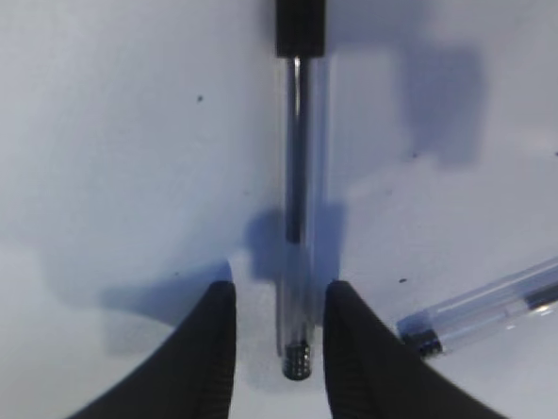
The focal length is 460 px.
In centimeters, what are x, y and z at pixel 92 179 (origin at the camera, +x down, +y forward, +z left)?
(-0.7, 10.4, 4.2)

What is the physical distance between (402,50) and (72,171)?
0.259 feet

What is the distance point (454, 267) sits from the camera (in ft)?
0.425

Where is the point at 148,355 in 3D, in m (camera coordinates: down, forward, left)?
(0.038, 0.124, 0.034)

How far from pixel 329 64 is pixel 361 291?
0.199 ft

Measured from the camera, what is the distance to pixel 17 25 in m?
0.091

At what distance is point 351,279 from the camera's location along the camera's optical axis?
126mm

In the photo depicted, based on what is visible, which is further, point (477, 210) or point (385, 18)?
point (477, 210)

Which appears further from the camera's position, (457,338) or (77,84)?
(457,338)

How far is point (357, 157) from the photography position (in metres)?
0.113

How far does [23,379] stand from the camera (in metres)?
0.120

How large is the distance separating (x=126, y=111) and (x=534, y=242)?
112 millimetres

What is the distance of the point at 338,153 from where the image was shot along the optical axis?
11.2cm

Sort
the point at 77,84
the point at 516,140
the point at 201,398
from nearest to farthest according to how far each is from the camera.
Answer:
1. the point at 201,398
2. the point at 77,84
3. the point at 516,140

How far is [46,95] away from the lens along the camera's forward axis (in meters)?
0.096

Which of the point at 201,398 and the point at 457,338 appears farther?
the point at 457,338

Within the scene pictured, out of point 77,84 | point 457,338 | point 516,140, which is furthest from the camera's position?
point 457,338

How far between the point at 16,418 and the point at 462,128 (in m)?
0.137

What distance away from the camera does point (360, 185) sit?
0.380 feet

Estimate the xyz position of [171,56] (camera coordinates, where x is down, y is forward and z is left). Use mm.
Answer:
(-33, 98, 23)

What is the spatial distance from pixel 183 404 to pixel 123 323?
5.6cm

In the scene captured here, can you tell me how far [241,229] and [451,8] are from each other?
0.229 feet

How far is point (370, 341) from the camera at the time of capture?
89mm
